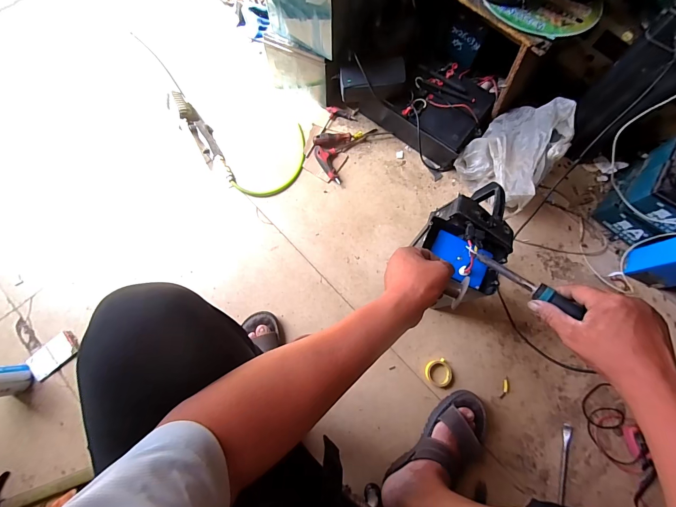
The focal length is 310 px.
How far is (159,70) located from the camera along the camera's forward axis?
947mm

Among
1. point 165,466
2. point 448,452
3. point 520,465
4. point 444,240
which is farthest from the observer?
point 520,465

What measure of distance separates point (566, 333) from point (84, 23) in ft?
4.980

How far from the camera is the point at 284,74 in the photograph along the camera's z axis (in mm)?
886

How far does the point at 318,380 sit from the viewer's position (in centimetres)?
29.2

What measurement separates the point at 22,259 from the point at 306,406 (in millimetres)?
968

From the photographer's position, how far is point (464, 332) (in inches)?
30.10

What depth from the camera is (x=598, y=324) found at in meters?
0.350

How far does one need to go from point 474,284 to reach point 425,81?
607 mm

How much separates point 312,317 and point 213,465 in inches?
21.65

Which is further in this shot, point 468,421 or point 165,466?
point 468,421

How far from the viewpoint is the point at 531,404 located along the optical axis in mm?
729

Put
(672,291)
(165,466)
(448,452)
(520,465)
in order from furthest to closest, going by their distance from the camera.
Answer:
(672,291), (520,465), (448,452), (165,466)

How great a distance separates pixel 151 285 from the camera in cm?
29.2

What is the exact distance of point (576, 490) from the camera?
68.1 centimetres

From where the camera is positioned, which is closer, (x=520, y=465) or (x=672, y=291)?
(x=520, y=465)

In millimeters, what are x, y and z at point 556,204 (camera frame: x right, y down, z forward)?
(598, -135, 855)

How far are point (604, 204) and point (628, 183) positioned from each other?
0.227 ft

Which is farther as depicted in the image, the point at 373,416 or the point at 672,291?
the point at 672,291

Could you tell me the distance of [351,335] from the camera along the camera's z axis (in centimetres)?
32.4

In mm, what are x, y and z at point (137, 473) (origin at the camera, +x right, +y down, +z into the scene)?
(-122, 134, 190)

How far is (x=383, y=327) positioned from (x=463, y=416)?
1.551 feet

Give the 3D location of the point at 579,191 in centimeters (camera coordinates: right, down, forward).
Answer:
(68.1, -17.5, 87.9)
